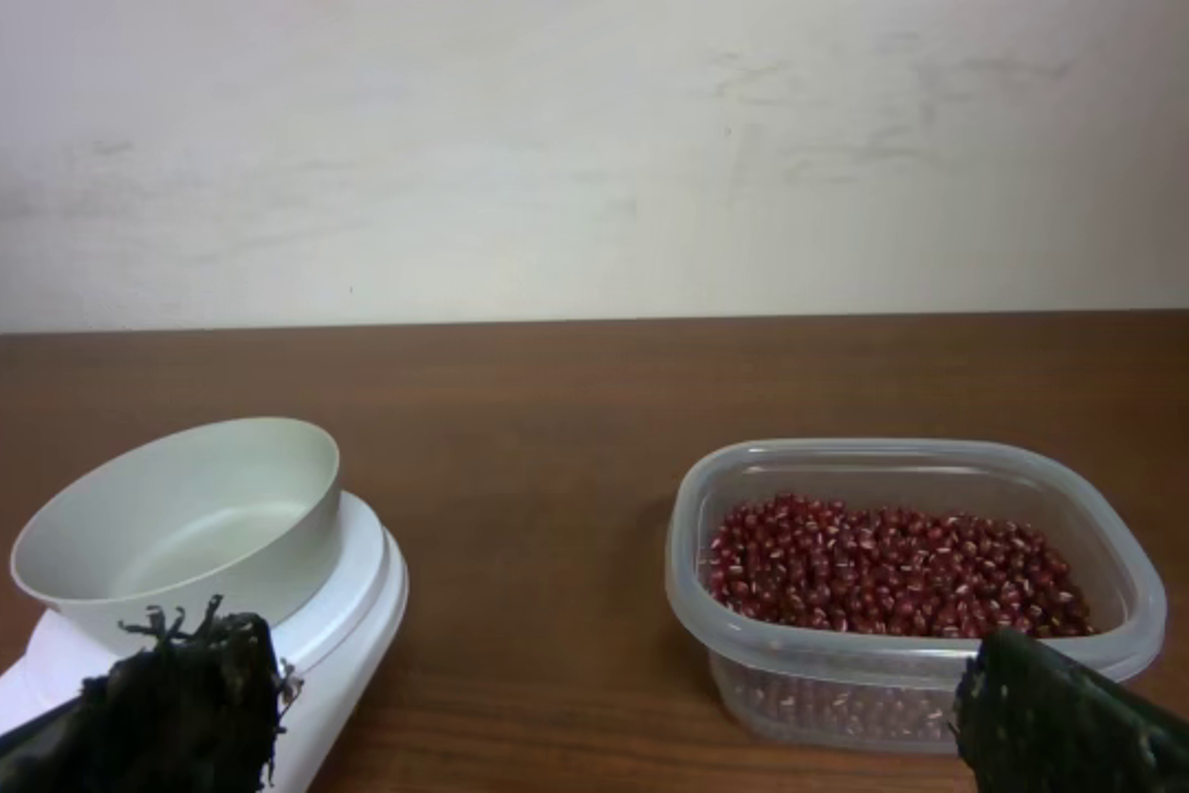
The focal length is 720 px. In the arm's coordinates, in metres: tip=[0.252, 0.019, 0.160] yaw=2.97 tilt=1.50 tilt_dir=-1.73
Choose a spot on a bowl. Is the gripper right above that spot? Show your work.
Bowl: at (199, 518)
Going straight down, the gripper lands: below the picture
Error right in the picture ~ -0.217 m
Error up in the picture ~ 0.200 m
Picture right, in the arm's axes = (cos(yaw), sin(yaw)) = (cos(2.97), sin(2.97)) = (-0.985, 0.171)
Picture up, in the arm's axes = (-sin(yaw), cos(yaw)) = (-0.171, -0.985)
Move = error right * picture right + error up * picture up = -0.217 * (-0.985, 0.171) + 0.200 * (-0.171, -0.985) = (0.180, -0.234) m
Target = tip + move = (0.252, 0.019) + (0.180, -0.234) = (0.432, -0.215) m
Distance to move = sqrt(0.180**2 + (-0.234)**2) = 0.295 m
Lined up (within 0.02 m)? 0.295 >= 0.02, so no
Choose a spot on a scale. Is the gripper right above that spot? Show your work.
Scale: at (335, 635)
Going straight down, the gripper lands: below the picture
Error right in the picture ~ -0.131 m
Error up in the picture ~ 0.138 m
Picture right, in the arm's axes = (cos(yaw), sin(yaw)) = (cos(2.97), sin(2.97)) = (-0.985, 0.171)
Picture up, in the arm's axes = (-sin(yaw), cos(yaw)) = (-0.171, -0.985)
Move = error right * picture right + error up * picture up = -0.131 * (-0.985, 0.171) + 0.138 * (-0.171, -0.985) = (0.105, -0.158) m
Target = tip + move = (0.252, 0.019) + (0.105, -0.158) = (0.357, -0.139) m
Distance to move = sqrt(0.105**2 + (-0.158)**2) = 0.190 m
Lined up (within 0.02 m)? 0.190 >= 0.02, so no
